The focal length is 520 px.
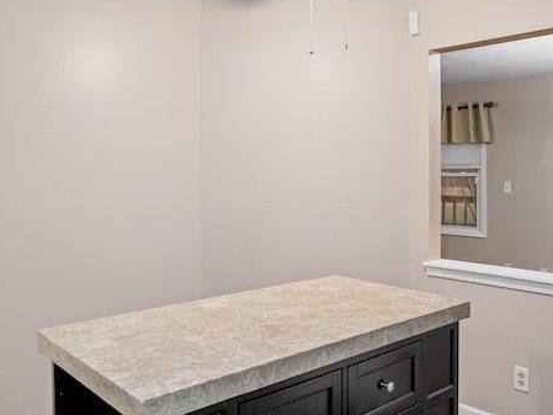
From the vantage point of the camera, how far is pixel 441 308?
1.64 metres

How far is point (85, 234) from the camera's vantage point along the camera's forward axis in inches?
101

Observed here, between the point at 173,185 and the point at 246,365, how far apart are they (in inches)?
72.1

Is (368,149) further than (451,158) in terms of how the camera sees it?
No

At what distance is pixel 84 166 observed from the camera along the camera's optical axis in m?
2.53

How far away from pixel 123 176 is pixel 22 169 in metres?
0.48

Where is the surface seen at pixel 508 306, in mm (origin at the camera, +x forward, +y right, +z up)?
(2527, 1130, -480)

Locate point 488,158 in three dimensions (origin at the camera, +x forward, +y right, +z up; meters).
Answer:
(4.99, 2.06, 0.48)

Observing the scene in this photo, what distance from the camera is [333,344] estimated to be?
51.6 inches

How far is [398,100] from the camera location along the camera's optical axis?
2.82 metres

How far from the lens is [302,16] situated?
9.30 feet

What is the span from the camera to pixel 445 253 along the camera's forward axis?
548 centimetres

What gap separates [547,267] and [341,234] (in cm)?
278

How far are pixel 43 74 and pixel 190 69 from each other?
79 centimetres

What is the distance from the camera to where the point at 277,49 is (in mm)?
2862

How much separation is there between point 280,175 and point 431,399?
1.57 meters

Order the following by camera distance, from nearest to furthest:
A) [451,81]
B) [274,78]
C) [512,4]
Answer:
[512,4] < [274,78] < [451,81]

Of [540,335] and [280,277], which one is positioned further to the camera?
[280,277]

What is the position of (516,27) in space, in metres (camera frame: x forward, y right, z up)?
(2.41, 1.14, 0.85)

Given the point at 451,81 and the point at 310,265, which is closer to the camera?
the point at 310,265

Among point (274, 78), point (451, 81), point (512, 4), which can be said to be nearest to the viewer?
point (512, 4)

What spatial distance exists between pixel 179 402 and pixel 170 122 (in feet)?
6.62

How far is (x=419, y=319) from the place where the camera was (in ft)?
5.06
